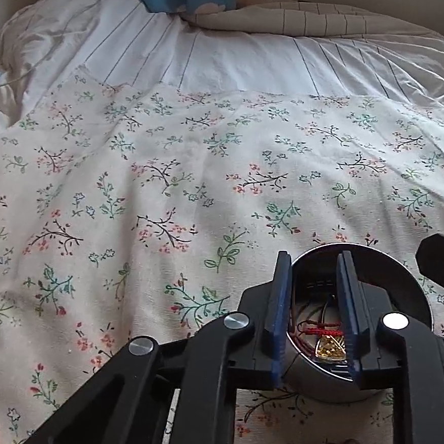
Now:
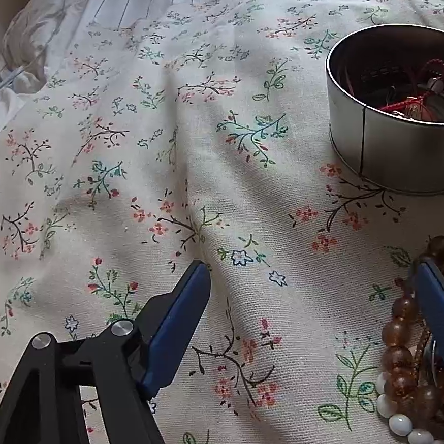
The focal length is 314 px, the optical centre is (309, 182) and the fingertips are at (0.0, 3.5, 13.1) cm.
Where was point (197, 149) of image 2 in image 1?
[144, 306]
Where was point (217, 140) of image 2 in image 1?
[163, 302]
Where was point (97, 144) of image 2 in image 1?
[52, 245]
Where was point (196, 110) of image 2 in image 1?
[149, 258]
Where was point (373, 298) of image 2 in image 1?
out of view
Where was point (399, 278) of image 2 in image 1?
out of view
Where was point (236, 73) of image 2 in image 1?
[195, 221]
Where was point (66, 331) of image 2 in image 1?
[9, 419]
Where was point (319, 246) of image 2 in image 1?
[235, 431]
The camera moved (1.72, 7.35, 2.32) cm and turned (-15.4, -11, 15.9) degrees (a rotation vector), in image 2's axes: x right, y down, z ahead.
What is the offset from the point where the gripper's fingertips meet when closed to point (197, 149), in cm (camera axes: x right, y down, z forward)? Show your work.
Match in image 1: (144, 306)
Lens distortion: too large to triangulate
Depth by eye ≈ 18.7 cm
Right of the camera ≈ -7.0 cm
Down from the camera ≈ -2.1 cm
Offset = (right, down, depth) - fingertips = (-7.0, -2.1, 18.7) - (0.0, 3.5, 13.1) = (-7.0, -5.6, 5.6) cm
If I closed now, would that point be between the fingertips? no
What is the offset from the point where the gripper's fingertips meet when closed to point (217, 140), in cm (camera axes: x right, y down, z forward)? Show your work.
Match in image 1: (163, 302)
Lens distortion: too large to triangulate
Depth by eye ≈ 19.4 cm
Right of the camera ≈ -5.9 cm
Down from the camera ≈ -2.7 cm
Offset = (right, down, depth) - fingertips = (-5.9, -2.7, 19.4) - (0.0, 3.5, 13.1) = (-5.9, -6.2, 6.3) cm
If I closed now, would that point be between the fingertips? no
